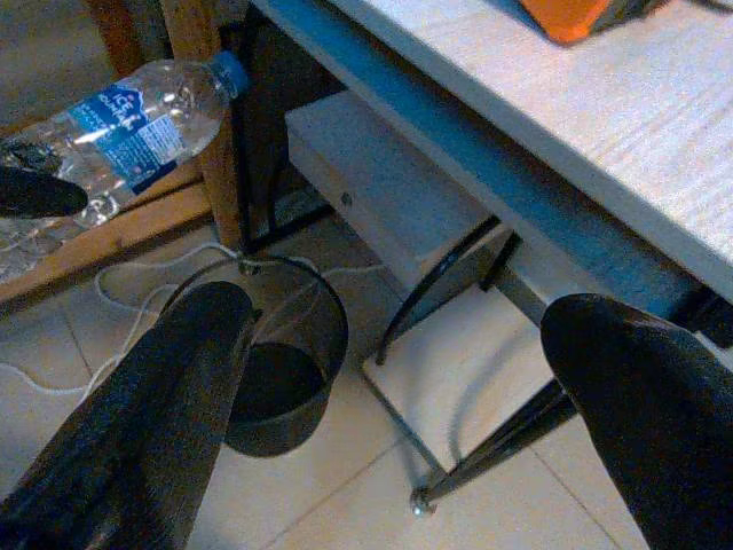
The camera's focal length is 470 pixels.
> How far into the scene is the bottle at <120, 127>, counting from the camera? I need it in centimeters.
27.0 centimeters
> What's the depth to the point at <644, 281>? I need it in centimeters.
21.3 centimeters
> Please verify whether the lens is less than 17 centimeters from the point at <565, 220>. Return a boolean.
false
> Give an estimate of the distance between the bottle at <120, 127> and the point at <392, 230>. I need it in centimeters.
38.3 centimeters
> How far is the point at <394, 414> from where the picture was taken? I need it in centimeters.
84.4 centimeters
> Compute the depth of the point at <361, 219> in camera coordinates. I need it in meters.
0.654 meters
